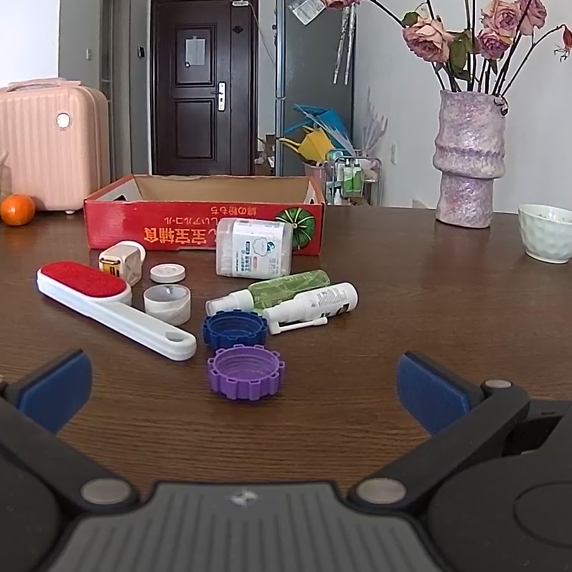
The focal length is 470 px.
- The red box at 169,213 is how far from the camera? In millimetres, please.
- 611mm
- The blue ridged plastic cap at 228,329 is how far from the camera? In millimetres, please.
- 402mm
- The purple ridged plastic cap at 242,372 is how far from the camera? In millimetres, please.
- 328mm
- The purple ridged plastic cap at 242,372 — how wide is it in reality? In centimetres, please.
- 5.2cm
